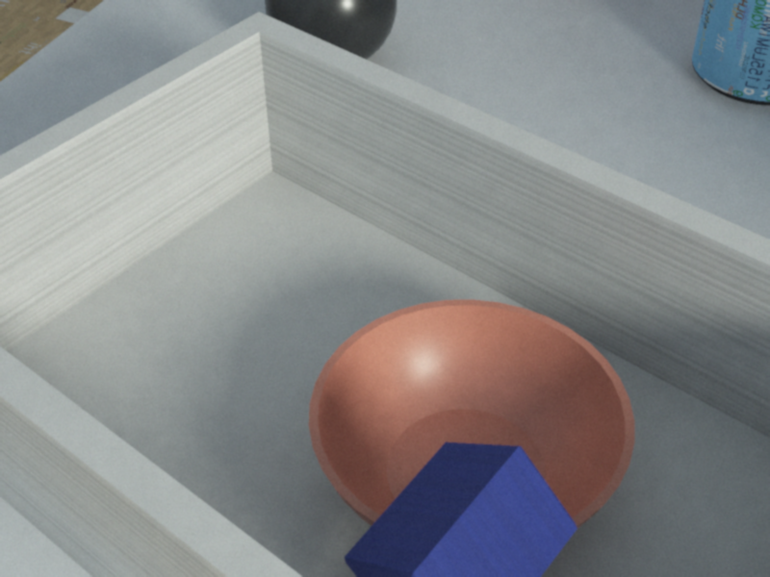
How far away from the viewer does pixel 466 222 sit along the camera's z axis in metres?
0.434

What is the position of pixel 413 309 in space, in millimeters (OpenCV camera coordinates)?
(10, 7, 388)

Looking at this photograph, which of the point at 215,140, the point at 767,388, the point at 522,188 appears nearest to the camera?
the point at 767,388

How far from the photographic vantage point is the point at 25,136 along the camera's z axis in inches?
20.83

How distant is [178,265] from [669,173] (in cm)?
22.6

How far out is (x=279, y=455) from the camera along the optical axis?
1.262 feet

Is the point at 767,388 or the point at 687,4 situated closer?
the point at 767,388

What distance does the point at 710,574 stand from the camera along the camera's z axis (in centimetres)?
34.9

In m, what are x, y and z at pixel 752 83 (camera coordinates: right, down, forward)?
(0.178, -0.100, 0.534)

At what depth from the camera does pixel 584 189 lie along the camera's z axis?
1.255 ft

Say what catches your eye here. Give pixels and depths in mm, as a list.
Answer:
- bowl (470, 397): 395 mm

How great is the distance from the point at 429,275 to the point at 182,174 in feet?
0.363

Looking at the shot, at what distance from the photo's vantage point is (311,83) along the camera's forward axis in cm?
45.0

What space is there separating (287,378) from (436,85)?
21.2cm

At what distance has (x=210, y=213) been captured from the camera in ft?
1.578

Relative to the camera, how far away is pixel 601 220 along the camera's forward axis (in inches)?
15.17

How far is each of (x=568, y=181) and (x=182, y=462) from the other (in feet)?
0.547

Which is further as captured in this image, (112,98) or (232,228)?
(232,228)
